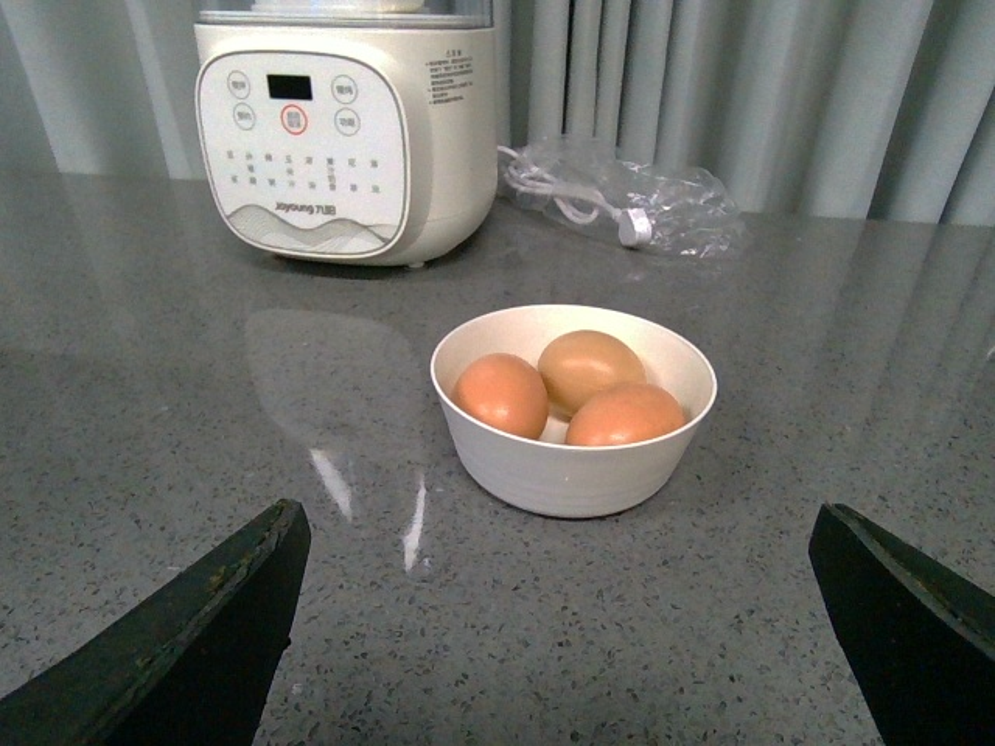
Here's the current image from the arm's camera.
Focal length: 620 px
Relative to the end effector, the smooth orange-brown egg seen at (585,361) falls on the right.
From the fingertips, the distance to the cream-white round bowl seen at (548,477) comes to 13.0 cm.
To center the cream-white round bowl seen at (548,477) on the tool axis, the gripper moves 1.0 cm right and 7.6 cm down.
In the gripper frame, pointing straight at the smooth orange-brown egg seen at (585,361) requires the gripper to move down.
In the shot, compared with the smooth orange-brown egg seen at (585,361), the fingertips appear lower.
